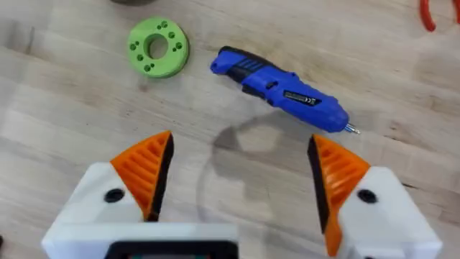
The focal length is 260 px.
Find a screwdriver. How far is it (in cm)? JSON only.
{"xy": [284, 89], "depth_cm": 35.2}
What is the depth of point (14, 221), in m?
0.420
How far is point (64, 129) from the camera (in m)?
0.415
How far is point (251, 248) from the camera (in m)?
0.395
